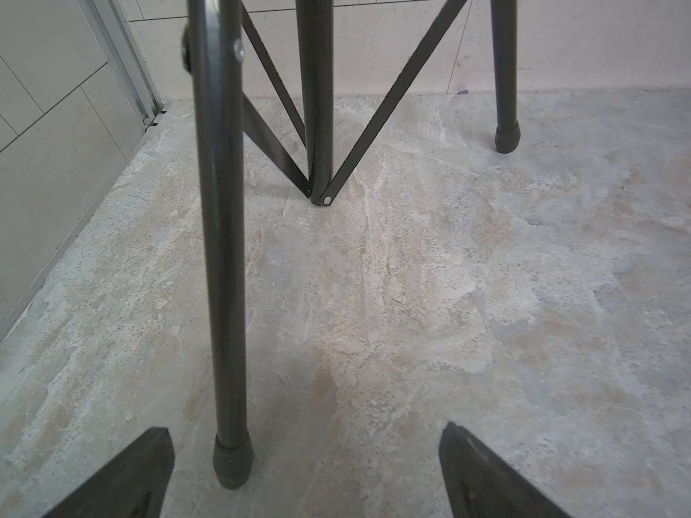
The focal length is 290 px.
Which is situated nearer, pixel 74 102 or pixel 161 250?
pixel 161 250

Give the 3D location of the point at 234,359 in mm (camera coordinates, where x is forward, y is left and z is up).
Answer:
(99, 41, -34)

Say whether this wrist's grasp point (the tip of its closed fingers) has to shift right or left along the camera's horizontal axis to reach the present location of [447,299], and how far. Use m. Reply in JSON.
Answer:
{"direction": "right", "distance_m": 0.075}

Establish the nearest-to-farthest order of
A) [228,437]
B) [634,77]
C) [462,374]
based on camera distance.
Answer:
[228,437] → [462,374] → [634,77]

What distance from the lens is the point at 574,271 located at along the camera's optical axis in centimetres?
20.9

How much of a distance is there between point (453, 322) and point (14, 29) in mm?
426

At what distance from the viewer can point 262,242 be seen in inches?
8.51

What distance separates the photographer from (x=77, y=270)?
19.7cm

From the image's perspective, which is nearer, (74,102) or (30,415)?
(30,415)

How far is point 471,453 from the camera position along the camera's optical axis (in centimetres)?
7.8

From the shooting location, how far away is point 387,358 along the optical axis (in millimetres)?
168

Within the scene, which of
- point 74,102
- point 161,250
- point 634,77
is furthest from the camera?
point 634,77

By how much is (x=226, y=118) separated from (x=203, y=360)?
13.9 centimetres

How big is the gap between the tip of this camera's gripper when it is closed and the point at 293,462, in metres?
0.058

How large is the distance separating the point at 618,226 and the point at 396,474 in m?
0.224

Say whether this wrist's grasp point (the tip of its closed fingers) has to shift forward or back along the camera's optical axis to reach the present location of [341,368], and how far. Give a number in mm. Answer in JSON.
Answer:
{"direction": "forward", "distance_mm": 71}

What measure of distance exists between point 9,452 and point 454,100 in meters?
0.443

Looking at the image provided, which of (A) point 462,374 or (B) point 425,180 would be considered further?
(B) point 425,180

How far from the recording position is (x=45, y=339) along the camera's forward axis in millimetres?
164

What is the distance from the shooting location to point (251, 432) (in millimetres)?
140

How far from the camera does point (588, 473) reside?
0.142 m

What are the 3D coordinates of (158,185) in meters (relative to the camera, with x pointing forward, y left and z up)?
(0.258, 0.179, 0.065)

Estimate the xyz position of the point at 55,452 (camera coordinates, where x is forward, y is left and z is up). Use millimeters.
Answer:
(129, 153, -95)

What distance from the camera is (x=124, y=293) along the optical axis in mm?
186

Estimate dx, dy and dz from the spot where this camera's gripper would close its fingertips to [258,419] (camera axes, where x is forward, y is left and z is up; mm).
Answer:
(52, 33, -25)

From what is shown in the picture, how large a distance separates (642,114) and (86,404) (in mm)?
497

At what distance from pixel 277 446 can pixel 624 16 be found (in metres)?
0.480
